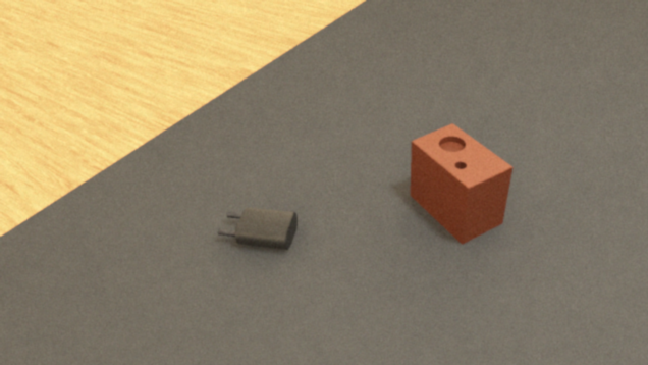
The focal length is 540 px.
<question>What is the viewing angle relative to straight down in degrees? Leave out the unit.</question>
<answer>49</answer>
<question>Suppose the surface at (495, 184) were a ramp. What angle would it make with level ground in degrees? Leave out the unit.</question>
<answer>90</answer>
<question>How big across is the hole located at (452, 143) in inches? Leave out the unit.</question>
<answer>0.8</answer>
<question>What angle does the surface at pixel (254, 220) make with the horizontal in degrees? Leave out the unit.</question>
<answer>1</answer>
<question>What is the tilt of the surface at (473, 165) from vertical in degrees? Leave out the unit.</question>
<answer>90</answer>
